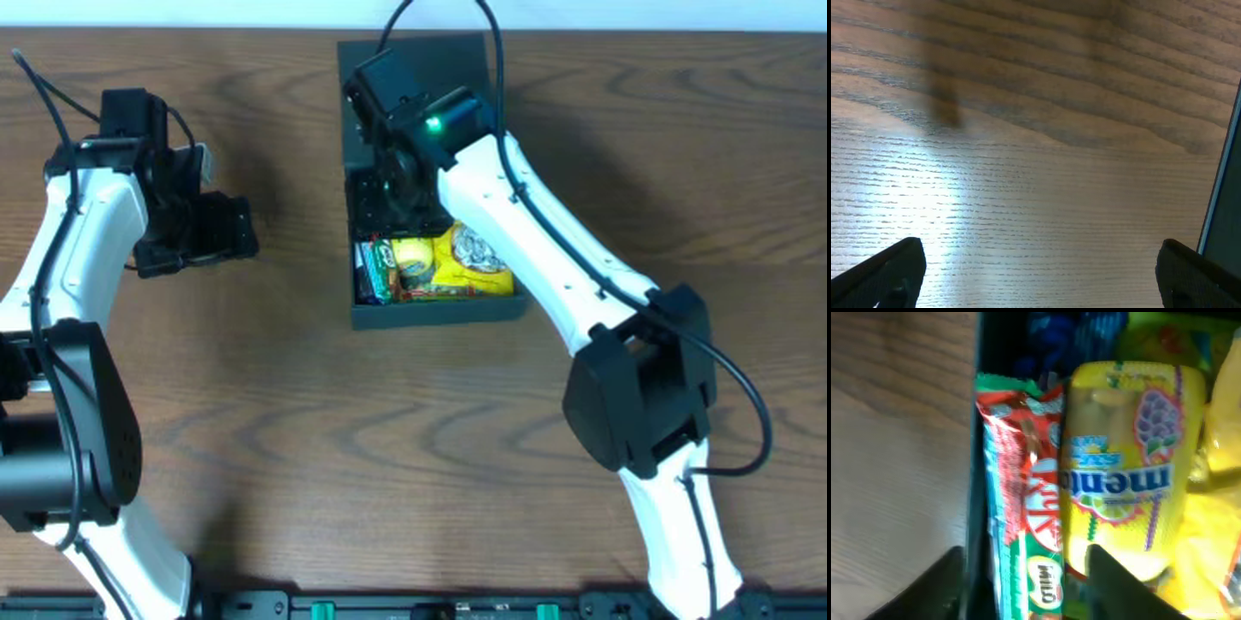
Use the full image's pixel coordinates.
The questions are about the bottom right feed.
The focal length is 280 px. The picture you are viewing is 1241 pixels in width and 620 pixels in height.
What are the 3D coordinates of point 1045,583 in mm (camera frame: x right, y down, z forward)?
(4, 51, 120)

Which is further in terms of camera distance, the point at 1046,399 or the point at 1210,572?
the point at 1210,572

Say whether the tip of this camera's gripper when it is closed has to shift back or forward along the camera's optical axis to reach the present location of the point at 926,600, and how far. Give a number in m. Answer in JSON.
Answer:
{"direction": "back", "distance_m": 0.036}

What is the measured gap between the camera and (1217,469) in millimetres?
126

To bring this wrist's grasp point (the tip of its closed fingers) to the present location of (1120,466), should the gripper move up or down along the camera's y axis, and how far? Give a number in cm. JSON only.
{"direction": "up", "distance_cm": 3.4}

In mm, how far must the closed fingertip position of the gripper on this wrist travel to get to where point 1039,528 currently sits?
21

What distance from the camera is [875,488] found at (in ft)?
0.783

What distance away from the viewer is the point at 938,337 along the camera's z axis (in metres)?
0.189

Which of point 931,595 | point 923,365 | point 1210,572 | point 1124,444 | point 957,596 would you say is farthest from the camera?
point 923,365

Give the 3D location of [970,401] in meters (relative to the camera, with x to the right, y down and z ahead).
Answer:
(-0.047, -0.046, 0.197)

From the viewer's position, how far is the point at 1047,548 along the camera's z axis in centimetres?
11.5

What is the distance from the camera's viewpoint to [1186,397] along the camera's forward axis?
0.103 m

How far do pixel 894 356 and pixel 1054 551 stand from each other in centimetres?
18.3

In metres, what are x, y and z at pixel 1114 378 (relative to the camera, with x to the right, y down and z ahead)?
(0.029, -0.032, 0.103)

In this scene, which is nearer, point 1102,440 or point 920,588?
point 920,588

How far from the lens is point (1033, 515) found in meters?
0.111

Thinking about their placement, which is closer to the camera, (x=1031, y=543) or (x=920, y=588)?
(x=920, y=588)

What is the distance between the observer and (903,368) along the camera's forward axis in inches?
7.92

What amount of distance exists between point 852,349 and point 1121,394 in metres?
0.212

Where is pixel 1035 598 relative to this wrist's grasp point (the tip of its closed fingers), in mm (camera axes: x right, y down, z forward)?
(5, 24, 28)

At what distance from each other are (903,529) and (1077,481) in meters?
0.198

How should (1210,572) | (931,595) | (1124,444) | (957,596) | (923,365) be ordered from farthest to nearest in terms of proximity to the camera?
(923,365), (1210,572), (1124,444), (957,596), (931,595)

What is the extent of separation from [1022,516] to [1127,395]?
60 mm

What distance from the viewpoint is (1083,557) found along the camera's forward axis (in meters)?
0.116

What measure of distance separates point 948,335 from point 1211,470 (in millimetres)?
178

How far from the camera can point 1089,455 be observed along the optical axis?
0.105m

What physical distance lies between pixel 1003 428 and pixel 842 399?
193mm
